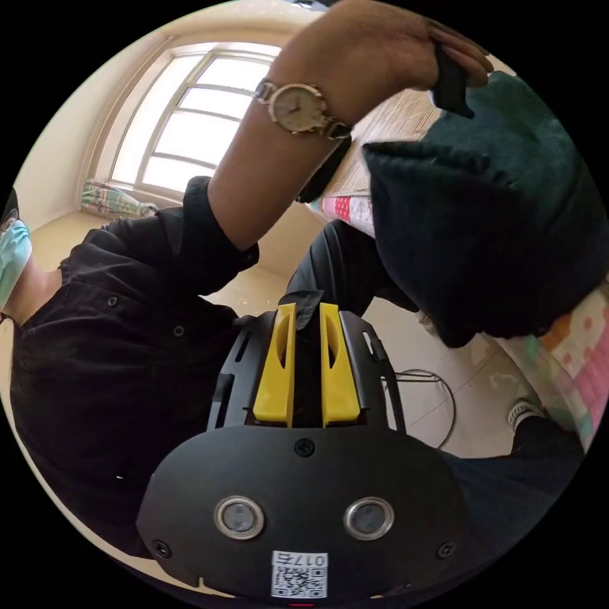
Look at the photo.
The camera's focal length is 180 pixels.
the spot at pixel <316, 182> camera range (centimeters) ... 51.2
